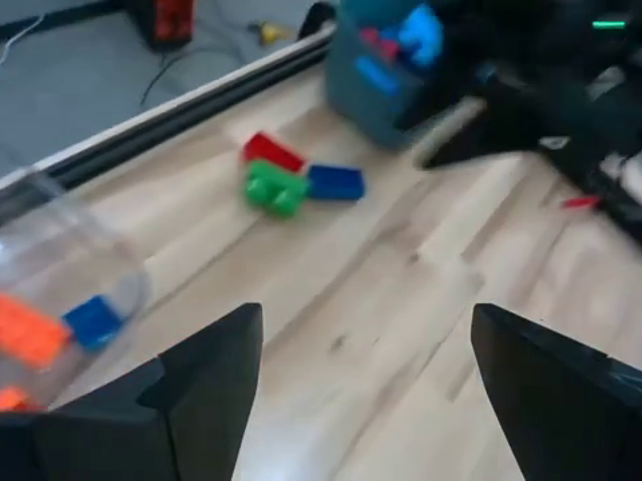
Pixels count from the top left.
Q: how far should the hand go to the side and up or down to be in front of the orange block near <3, 322>
A: left: 252 mm; down: 106 mm
Q: Forward distance along the gripper's pointing direction, fingertips to the blue block near <336, 185>?
A: 386 mm
Q: If you want to line up with the green block near <277, 189>, is it a left or a right move?
A: left
Q: How far is the green block near <277, 189> beyond where the jaws currently end, along the gripper axis?
A: 348 mm
Q: How far sideways must you move the gripper to be aligned with the blue block near <336, 185>?
A: left: 5 mm
